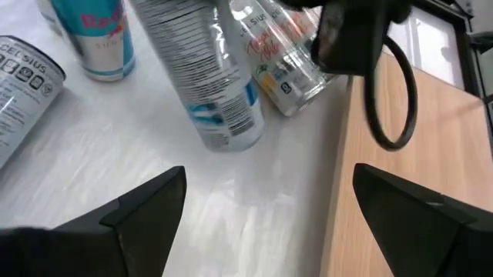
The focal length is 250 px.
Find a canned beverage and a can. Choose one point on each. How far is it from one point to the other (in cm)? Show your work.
Canned beverage: at (187, 30), depth: about 14.3 cm
Can: at (93, 22), depth: about 18.4 cm
Difference in the image plane: about 8.3 cm
Depth difference = 18.4 - 14.3 = 4.1 cm
Distance = sqrt(difference in the image plane^2 + depth difference^2) = sqrt(8.3^2 + 4.1^2) = 9.3 cm
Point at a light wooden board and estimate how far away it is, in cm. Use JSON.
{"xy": [444, 160], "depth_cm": 27.7}
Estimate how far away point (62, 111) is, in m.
0.231
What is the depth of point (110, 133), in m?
0.236
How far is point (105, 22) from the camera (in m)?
0.189
